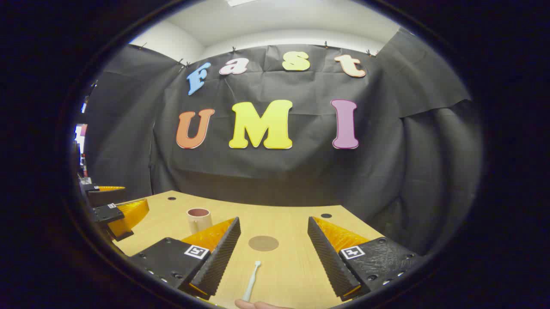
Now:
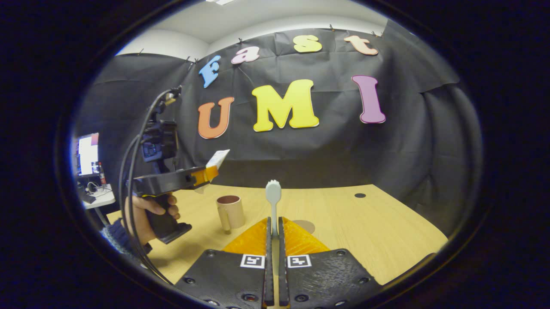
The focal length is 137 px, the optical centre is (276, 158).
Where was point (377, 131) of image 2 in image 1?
[348, 156]
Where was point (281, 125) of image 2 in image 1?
[255, 144]
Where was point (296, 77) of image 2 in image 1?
[277, 96]
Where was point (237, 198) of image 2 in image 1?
[207, 212]
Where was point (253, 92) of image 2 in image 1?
[233, 107]
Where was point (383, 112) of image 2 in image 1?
[357, 137]
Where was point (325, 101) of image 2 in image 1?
[301, 124]
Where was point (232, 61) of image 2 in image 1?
[220, 71]
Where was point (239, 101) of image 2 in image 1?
[219, 114]
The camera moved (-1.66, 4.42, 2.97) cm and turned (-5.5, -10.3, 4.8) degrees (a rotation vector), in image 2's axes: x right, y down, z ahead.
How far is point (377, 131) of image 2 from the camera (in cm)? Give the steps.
Match in image 1: (348, 156)
Lens distortion: too large to triangulate
Depth by eye ~ 54.7 cm
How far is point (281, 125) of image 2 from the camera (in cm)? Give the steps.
Match in image 1: (255, 144)
Lens distortion: small
Corrected for the turn = (255, 144) rotated by (5.5, 10.3, -4.8) degrees = (278, 132)
Parallax in y = 132 - 125 = 7 px, too small to triangulate
Depth by eye ~ 71.2 cm
